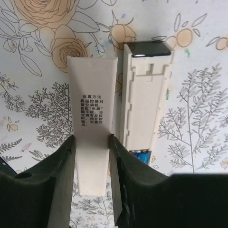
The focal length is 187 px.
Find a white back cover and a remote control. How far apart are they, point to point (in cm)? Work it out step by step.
White back cover: at (91, 114), depth ≈ 13.0 cm
Remote control: at (144, 105), depth ≈ 13.5 cm
Offset across the image ≈ 3.9 cm
Depth offset = 13.5 - 13.0 = 0.5 cm
Straight-line distance = √(offset across the image² + depth offset²) = √(3.9² + 0.5²) = 3.9 cm
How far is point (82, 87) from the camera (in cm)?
11.6
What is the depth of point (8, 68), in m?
0.14
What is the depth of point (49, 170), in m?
0.08
